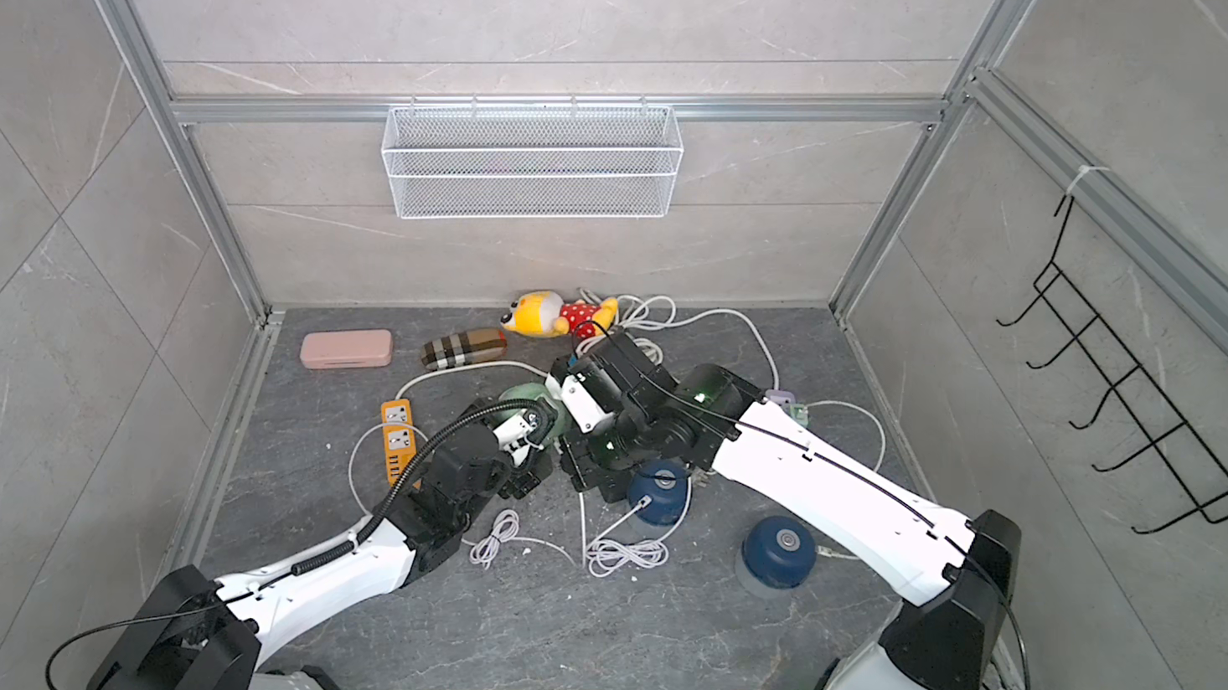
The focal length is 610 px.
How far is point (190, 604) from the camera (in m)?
0.440
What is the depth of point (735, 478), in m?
0.518
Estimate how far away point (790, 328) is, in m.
1.206
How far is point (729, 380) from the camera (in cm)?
53.3
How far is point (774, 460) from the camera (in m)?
0.486
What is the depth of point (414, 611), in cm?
85.8
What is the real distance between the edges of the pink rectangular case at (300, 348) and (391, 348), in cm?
17.0
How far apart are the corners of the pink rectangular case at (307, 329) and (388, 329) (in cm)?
15.9
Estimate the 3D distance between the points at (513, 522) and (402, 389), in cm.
32.9
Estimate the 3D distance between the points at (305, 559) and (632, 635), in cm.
51.9
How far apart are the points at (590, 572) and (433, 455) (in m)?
0.390
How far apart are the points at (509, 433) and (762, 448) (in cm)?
31.8
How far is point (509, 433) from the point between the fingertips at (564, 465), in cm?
8.5
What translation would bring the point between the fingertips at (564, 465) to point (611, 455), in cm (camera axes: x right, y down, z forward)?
4.1, -3.1, -12.5
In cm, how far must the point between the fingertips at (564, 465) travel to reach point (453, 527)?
17.7
